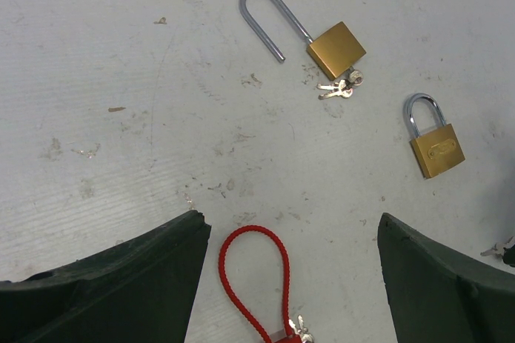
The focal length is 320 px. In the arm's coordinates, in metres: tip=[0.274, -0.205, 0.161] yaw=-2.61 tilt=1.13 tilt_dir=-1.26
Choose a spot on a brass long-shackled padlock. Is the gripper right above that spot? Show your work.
Brass long-shackled padlock: pixel (336, 50)
Spot straight below the gripper: (225, 230)
Offset right in the picture ≈ 0.104 m
Offset up in the picture ≈ 0.193 m
Picture right, in the arm's axes = (cos(yaw), sin(yaw)) = (cos(-2.61), sin(-2.61)) = (-0.862, -0.507)
Picture up, in the arm's axes = (-sin(yaw), cos(yaw)) = (0.507, -0.862)
Move = offset right · picture right + offset up · picture up = 0.104 · (-0.862, -0.507) + 0.193 · (0.507, -0.862) = (0.008, -0.219) m
New position = tip + move = (0.274, -0.205) + (0.008, -0.219) = (0.282, -0.424) m
Length of the move = √(0.008² + (-0.219)²) = 0.219 m
Lined up (within 0.02 m)? 0.219 ≥ 0.02, so no
